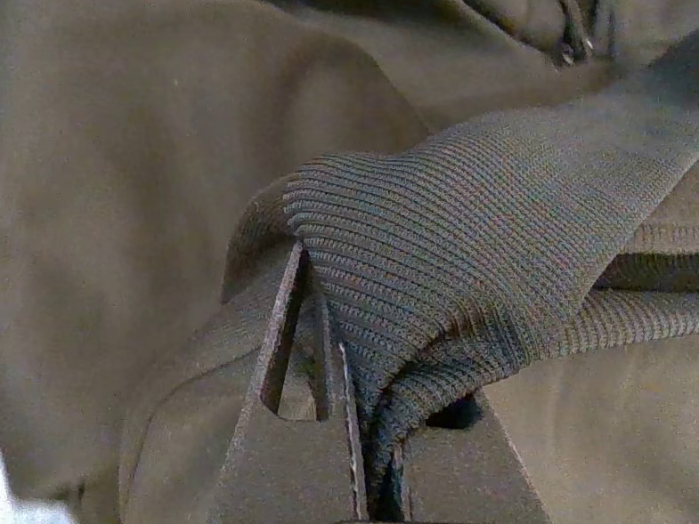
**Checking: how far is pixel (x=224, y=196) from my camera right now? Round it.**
10 inches.

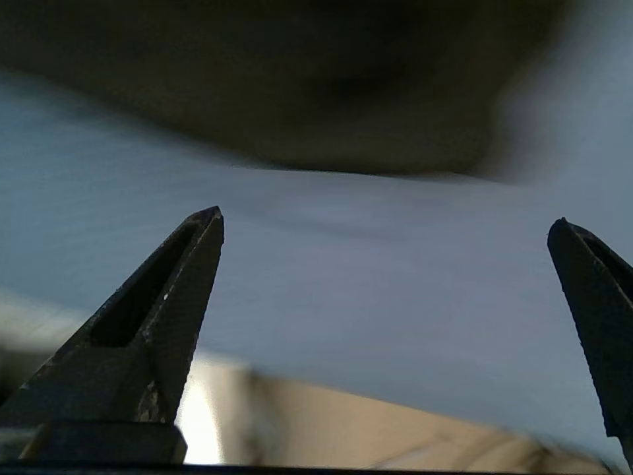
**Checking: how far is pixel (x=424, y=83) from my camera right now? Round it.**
8 inches.

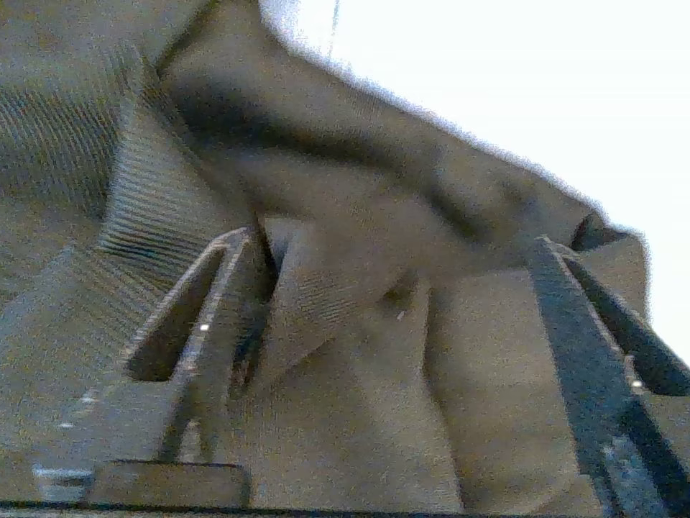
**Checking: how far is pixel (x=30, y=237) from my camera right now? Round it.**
6 inches.

